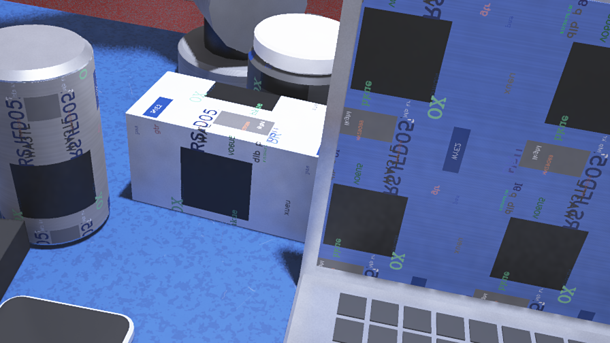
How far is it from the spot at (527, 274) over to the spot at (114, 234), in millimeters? 256
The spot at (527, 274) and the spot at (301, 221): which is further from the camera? spot at (301, 221)
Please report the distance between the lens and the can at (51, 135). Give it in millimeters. 322
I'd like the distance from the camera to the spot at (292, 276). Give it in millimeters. 372
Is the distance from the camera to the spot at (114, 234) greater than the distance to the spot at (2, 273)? yes
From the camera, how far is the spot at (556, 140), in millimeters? 294
